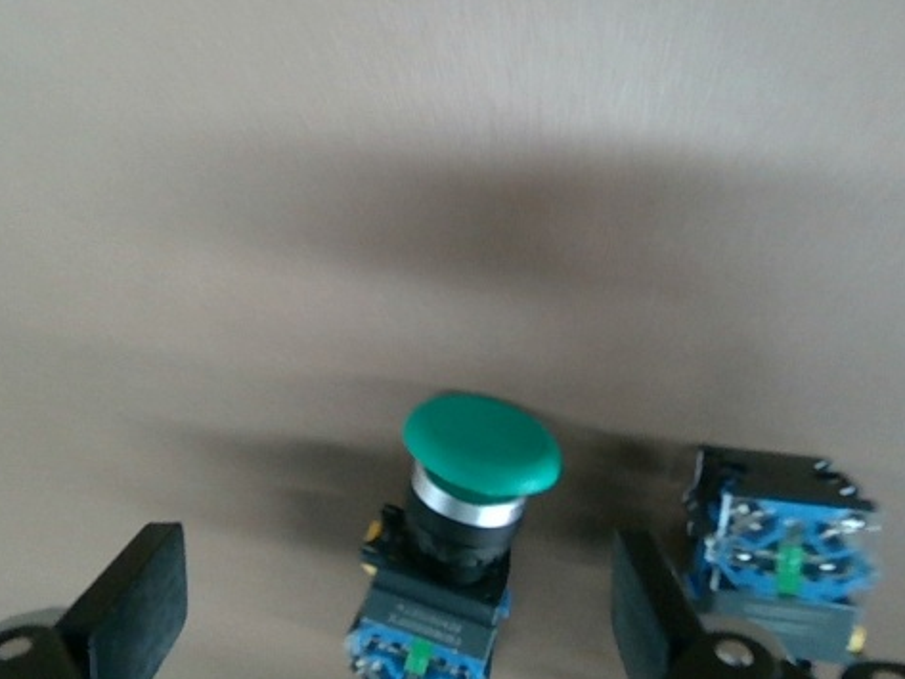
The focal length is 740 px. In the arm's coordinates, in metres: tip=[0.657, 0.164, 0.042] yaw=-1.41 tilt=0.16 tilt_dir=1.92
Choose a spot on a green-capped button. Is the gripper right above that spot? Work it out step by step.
Green-capped button: pixel (477, 446)
Going straight down, the gripper lands at: (416, 522)
Offset right in the picture ≈ 0.014 m
Offset up in the picture ≈ 0.019 m
Picture right, in the arm's axes = (cos(yaw), sin(yaw)) = (cos(-1.41), sin(-1.41)) = (0.160, -0.987)
Picture up, in the arm's axes = (-sin(yaw), cos(yaw)) = (0.987, 0.160)
Move = offset right · picture right + offset up · picture up = 0.014 · (0.160, -0.987) + 0.019 · (0.987, 0.160) = (0.021, -0.011) m
Goal = tip + move = (0.657, 0.164) + (0.021, -0.011) = (0.678, 0.153) m
Distance to move = √(0.021² + (-0.011)²) = 0.024 m
Lined up (within 0.02 m)? 0.024 ≥ 0.02, so no
